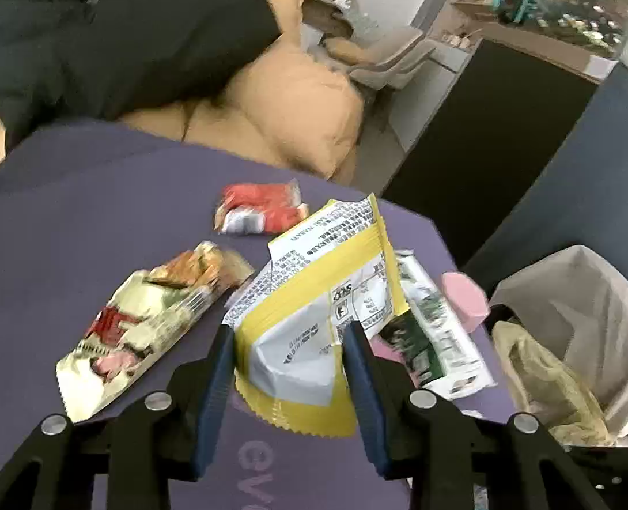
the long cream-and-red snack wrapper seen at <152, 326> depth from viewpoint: 7.2 inches.
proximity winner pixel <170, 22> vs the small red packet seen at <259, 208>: The small red packet seen at <259, 208>.
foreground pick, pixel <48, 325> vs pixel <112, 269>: Pixel <48, 325>.
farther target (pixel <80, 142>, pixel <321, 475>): Pixel <80, 142>.
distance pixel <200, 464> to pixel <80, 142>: 14.4 inches.
